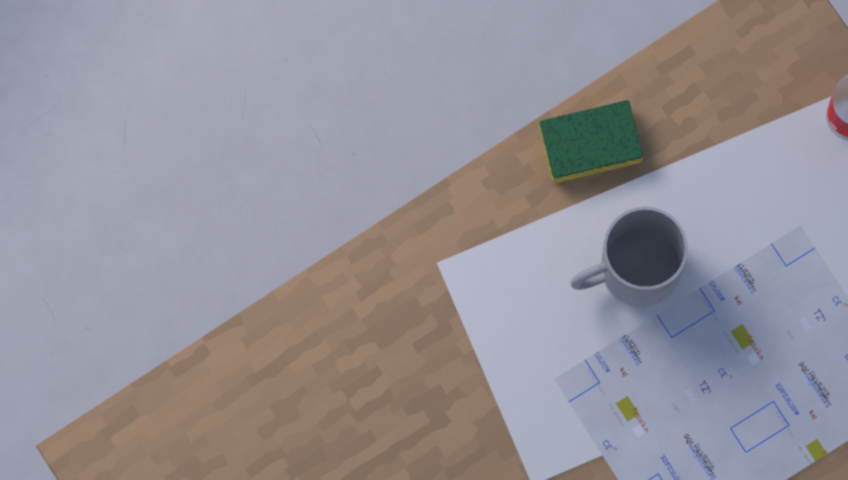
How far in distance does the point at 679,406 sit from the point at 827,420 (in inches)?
5.88

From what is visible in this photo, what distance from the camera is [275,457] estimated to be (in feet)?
9.896

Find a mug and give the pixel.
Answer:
(639, 258)

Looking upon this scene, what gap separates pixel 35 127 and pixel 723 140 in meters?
1.075

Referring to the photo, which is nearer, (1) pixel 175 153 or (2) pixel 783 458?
(2) pixel 783 458

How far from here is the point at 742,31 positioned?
3.077 m

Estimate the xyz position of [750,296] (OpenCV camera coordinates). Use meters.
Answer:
(0.332, 0.057, 3.026)

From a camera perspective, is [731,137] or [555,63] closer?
[731,137]

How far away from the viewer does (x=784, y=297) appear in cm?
302.4

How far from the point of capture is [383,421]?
3019 mm

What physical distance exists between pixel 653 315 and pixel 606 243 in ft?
0.434

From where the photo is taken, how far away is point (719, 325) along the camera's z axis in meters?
3.022

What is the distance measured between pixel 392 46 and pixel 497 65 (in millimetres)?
136

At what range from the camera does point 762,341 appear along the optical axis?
301.7 cm

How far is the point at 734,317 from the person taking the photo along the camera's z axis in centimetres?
302.2

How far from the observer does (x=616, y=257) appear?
303.4cm

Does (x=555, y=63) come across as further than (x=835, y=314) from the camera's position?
Yes

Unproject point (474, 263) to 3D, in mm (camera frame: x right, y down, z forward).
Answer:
(52, 24, 3043)
